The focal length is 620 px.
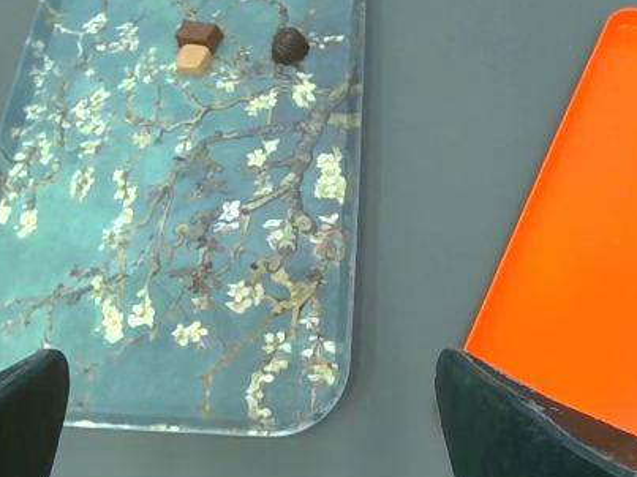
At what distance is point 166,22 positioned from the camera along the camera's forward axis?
551 mm

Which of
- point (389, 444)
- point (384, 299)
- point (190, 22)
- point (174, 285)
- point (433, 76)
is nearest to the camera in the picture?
point (389, 444)

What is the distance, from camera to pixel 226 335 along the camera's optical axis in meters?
0.404

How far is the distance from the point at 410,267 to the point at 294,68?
0.194m

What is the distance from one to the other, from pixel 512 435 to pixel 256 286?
319mm

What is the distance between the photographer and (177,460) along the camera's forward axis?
0.374m

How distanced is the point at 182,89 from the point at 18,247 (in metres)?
0.183

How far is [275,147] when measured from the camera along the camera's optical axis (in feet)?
1.526

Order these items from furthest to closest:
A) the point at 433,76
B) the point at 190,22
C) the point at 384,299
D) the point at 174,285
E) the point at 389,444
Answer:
the point at 190,22, the point at 433,76, the point at 174,285, the point at 384,299, the point at 389,444

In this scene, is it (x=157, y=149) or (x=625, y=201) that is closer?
(x=625, y=201)

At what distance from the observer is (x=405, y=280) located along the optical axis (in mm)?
403

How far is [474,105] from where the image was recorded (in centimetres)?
45.4

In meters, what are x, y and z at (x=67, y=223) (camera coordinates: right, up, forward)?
(-0.196, 0.012, 0.470)

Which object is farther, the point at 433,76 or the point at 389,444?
the point at 433,76

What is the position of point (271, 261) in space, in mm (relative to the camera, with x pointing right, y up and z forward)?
(-33, -16, 423)

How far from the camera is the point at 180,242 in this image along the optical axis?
442mm

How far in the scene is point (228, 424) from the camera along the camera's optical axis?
0.377 meters

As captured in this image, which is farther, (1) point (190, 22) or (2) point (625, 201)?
(1) point (190, 22)

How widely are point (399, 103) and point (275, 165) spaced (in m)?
0.101

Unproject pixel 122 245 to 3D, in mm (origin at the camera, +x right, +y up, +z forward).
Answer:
(-146, -5, 451)

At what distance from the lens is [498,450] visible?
0.367 feet

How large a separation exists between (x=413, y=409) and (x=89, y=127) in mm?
348

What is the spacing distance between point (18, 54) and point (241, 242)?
0.329 meters
